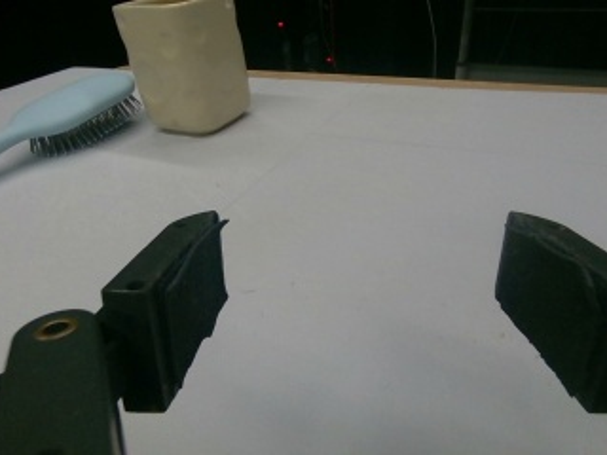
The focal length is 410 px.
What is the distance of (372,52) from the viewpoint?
1767 mm

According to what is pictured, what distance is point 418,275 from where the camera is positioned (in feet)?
0.655

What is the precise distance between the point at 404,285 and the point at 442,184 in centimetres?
9.9

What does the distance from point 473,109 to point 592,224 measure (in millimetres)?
187

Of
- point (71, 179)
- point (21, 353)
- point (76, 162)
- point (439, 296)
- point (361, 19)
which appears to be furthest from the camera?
point (361, 19)

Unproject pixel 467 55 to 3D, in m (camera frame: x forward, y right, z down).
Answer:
(1.522, 0.623, -0.651)

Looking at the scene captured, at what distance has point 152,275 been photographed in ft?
0.237

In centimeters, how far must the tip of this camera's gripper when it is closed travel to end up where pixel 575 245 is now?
5.1

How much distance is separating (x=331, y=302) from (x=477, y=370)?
6.9 cm

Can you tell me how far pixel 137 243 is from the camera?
0.249m

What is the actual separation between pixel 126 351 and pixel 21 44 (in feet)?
4.840

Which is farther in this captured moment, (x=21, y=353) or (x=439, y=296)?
(x=439, y=296)

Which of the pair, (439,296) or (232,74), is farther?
(232,74)

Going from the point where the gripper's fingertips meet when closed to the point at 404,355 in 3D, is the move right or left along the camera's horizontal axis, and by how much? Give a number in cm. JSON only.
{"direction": "right", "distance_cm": 2.5}

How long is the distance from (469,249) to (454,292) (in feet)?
0.112

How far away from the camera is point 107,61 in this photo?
1456 mm

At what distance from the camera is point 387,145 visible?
1.058ft

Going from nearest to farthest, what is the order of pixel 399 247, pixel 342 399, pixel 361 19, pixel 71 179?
1. pixel 342 399
2. pixel 399 247
3. pixel 71 179
4. pixel 361 19

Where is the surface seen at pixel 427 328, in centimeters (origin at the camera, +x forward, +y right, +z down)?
(17.3, 5.3, 4.3)

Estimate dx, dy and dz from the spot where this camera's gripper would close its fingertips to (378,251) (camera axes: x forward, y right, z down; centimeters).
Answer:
(10.6, 2.5, 0.6)

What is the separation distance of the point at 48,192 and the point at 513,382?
12.95 inches

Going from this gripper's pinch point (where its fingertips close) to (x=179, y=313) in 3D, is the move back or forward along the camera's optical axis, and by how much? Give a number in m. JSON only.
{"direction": "back", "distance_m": 0.035}

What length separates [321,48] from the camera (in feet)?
6.619

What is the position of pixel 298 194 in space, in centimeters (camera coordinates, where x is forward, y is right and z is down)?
(27.5, -0.3, -2.2)

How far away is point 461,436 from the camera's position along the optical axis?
5.30 inches

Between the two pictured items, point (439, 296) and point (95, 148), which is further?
point (95, 148)

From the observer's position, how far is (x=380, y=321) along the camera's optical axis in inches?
7.05
